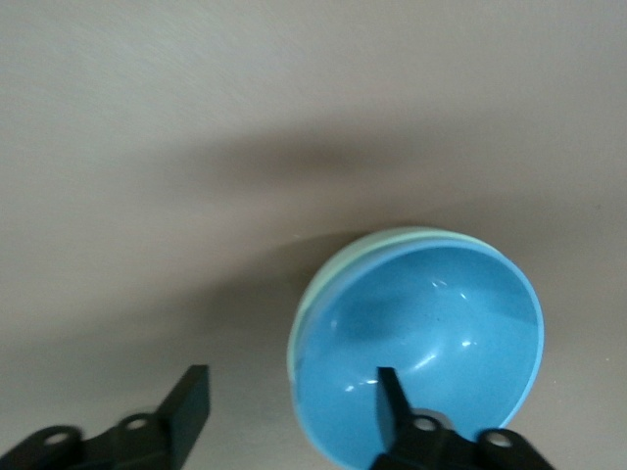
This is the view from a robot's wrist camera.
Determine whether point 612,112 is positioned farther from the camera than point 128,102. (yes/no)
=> yes
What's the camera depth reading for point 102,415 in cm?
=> 25.3 centimeters
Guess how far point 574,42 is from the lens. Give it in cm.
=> 21.6 centimeters
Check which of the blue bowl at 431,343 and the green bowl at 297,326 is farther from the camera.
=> the blue bowl
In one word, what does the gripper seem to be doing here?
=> Grasping
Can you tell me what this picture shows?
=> A black two-fingered gripper is over a plain pale surface, with one finger reaching into a shiny blue bowl that sits with a pale green one.
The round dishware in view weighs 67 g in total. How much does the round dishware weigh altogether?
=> 67 g
